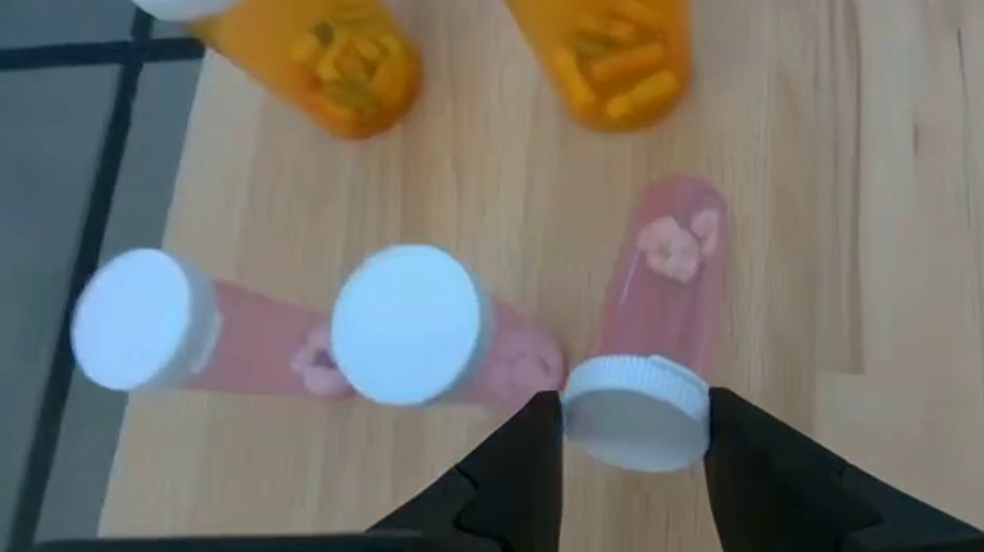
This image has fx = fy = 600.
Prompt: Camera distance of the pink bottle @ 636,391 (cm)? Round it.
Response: 9 cm.

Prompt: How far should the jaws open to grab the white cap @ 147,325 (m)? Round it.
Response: 0.03 m.

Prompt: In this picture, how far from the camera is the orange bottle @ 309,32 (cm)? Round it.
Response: 14 cm.

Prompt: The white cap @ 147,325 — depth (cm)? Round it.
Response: 11 cm.

